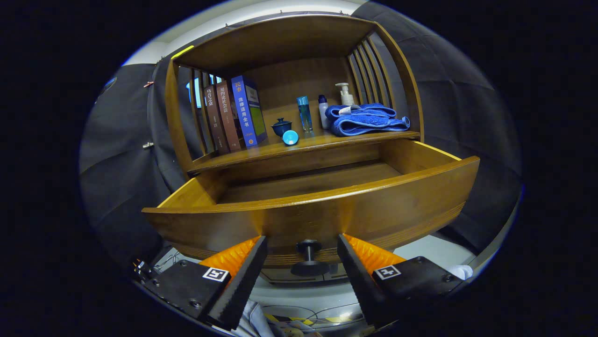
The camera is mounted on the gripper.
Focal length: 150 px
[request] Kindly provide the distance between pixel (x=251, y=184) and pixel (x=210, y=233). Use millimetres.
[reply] around 296 mm
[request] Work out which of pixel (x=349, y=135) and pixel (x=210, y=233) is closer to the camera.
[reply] pixel (x=210, y=233)
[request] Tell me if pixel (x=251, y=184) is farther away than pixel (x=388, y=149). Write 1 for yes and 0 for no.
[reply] 1
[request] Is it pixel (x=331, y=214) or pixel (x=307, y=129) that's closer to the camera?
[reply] pixel (x=331, y=214)
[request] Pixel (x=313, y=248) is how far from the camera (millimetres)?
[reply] around 136 mm
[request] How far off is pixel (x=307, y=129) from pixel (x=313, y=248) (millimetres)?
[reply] around 439 mm
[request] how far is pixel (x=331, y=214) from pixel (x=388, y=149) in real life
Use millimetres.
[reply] around 338 mm
